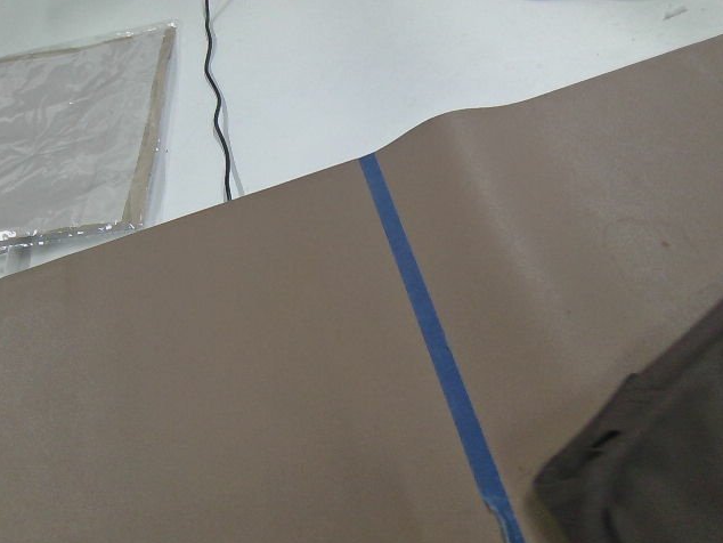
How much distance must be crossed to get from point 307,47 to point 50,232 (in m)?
0.303

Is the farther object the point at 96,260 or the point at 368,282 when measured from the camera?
the point at 96,260

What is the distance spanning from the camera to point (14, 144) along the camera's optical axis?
538 mm

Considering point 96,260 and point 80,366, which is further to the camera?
point 96,260

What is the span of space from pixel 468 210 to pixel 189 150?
0.317 metres

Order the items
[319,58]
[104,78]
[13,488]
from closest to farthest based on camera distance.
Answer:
[13,488], [319,58], [104,78]

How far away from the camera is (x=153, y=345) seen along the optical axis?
28.6cm

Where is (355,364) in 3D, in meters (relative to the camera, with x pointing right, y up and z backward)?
(-0.003, -0.045, -0.259)

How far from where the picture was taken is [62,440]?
269mm

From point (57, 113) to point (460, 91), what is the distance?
1.354 feet

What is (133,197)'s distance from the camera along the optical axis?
1.536ft

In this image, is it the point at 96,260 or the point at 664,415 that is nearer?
the point at 664,415

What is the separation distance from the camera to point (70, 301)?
1.022 feet

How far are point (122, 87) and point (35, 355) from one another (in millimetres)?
361

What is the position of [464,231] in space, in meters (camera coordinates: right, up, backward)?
(0.055, 0.022, -0.284)

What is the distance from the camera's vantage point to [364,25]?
21.50 inches

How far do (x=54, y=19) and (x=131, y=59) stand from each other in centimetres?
17.3

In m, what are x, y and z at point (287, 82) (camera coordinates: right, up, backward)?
(-0.072, 0.186, -0.524)

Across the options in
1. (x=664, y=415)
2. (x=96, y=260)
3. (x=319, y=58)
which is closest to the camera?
(x=664, y=415)

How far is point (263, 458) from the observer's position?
0.245 metres

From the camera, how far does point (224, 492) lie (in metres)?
0.241

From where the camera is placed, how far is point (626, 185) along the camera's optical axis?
0.279m

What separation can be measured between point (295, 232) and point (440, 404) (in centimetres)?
12.8
